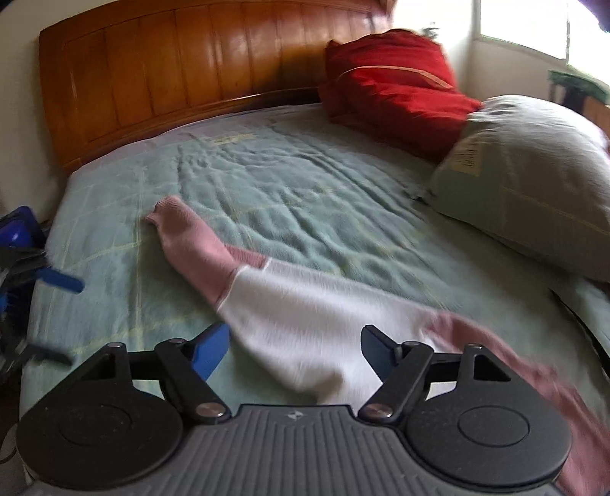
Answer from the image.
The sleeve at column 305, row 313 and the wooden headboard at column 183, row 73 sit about 0.923 m from each other.
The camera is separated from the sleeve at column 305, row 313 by 0.260 m.
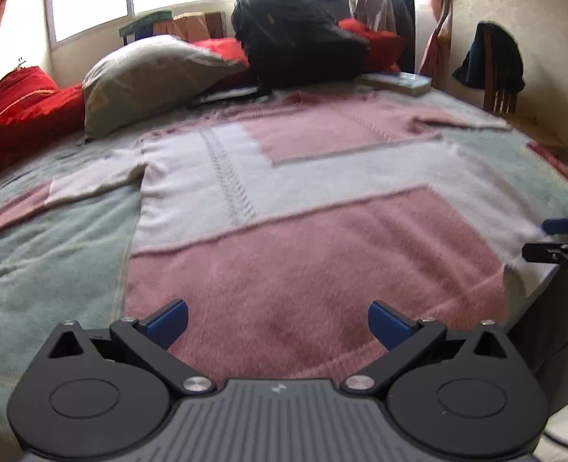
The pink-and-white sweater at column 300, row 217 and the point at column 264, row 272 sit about 0.066 m from each other.
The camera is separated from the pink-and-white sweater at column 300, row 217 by 0.232 m.
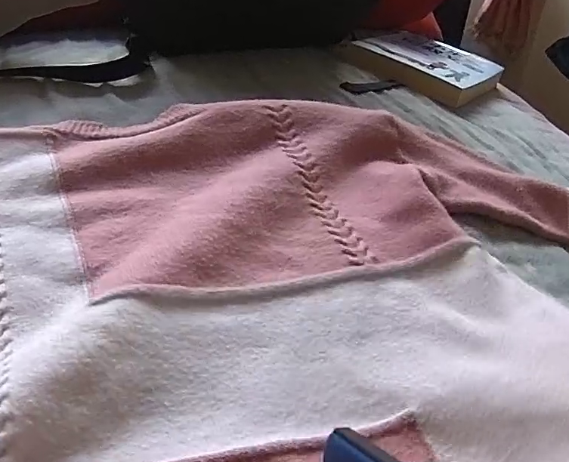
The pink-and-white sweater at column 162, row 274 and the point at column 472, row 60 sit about 0.787 m from each other.
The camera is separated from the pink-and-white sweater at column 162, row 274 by 0.294 m.
